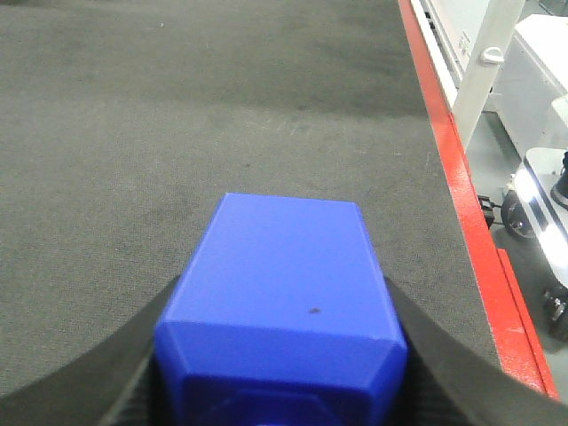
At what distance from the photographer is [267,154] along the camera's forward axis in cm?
52.7

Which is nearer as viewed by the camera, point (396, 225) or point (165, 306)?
point (165, 306)

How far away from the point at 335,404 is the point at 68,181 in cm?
46.4

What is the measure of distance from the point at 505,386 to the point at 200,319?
5.4cm

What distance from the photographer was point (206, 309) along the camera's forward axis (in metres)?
0.08

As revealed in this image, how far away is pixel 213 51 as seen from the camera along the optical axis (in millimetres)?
742

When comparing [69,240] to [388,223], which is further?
[388,223]

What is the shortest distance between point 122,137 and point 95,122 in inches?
2.05

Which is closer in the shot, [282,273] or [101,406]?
[101,406]

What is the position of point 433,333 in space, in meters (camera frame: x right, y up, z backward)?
(0.032, -0.028, -0.092)

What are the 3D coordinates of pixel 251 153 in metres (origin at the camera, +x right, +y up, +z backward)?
(-0.037, 0.053, -0.527)

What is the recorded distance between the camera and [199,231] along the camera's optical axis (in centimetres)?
42.6

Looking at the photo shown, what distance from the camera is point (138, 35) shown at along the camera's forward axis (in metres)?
0.78

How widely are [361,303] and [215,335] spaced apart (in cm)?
3.0

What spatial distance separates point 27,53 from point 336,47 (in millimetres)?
503

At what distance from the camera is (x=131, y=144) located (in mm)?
529

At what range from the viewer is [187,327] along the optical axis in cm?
8.1

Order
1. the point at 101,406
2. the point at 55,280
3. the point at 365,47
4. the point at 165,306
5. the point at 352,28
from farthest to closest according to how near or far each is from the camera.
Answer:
1. the point at 352,28
2. the point at 365,47
3. the point at 55,280
4. the point at 165,306
5. the point at 101,406

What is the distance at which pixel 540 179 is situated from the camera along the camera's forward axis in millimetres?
1267

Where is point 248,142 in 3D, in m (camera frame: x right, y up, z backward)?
(-0.041, 0.069, -0.545)

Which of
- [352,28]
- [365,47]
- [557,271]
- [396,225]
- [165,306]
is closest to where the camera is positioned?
[165,306]

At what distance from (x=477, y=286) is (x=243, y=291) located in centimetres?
35.5

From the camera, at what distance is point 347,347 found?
0.08 meters
